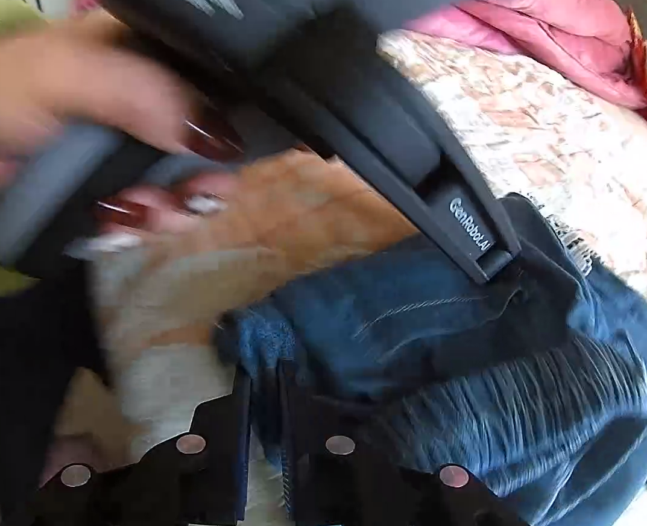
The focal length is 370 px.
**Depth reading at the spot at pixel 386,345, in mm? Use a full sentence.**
The distance from the camera to the spot at pixel 386,345 is 131 millimetres.

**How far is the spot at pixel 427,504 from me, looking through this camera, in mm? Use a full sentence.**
From the viewpoint of this photo, the spot at pixel 427,504 is 66 millimetres away.

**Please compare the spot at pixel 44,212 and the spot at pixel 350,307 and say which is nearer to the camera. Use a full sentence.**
Comparing the spot at pixel 44,212 with the spot at pixel 350,307, the nearer to the camera is the spot at pixel 44,212.

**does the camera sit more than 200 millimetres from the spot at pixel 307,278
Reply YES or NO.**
NO

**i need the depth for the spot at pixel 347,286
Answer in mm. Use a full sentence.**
In this image, the depth of the spot at pixel 347,286 is roughly 143 millimetres.

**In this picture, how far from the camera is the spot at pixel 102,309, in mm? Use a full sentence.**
The camera's distance to the spot at pixel 102,309 comes out to 198 millimetres.

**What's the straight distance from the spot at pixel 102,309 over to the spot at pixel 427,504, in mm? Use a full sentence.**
A straight line from the spot at pixel 102,309 to the spot at pixel 427,504 would be 209 millimetres long.

